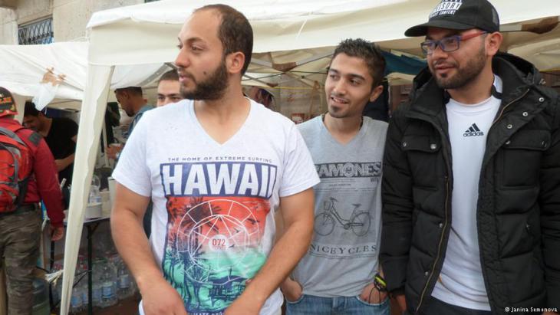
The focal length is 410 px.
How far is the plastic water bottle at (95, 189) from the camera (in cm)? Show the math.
Opposite edges: (95, 174), (94, 203)
Real size ~ 30.8 cm
Size in pixels = sqrt((95 - 94)**2 + (203 - 174)**2) = 29 px
Distance from the camera = focal length * real size / size in pixels = 410 * 30.8 / 29 = 435.4 cm
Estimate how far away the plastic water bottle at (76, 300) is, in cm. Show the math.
Opposite edges: (75, 287), (76, 312)
Real size ~ 30.2 cm
Size in pixels = sqrt((76 - 75)**2 + (312 - 287)**2) = 25 px
Distance from the camera = focal length * real size / size in pixels = 410 * 30.2 / 25 = 495.3 cm
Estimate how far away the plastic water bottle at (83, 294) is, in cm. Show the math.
Opposite edges: (83, 279), (85, 309)
Real size ~ 35.6 cm
Size in pixels = sqrt((85 - 83)**2 + (309 - 279)**2) = 30 px
Distance from the camera = focal length * real size / size in pixels = 410 * 35.6 / 30 = 486.5 cm
